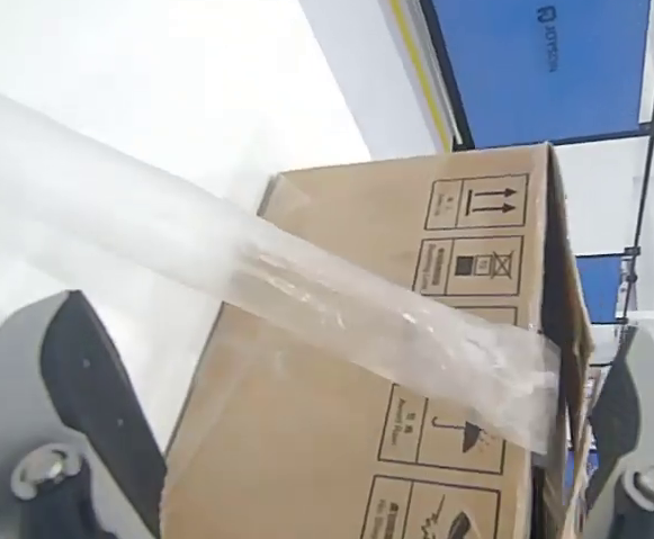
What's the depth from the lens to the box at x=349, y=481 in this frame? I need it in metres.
~0.204 m

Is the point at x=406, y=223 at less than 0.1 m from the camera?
No

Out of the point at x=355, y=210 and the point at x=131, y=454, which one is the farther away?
The point at x=355, y=210

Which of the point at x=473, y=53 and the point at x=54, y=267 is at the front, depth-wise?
The point at x=54, y=267

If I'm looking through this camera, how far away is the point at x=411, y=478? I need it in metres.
~0.194 m

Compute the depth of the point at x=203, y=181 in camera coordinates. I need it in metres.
~0.285 m

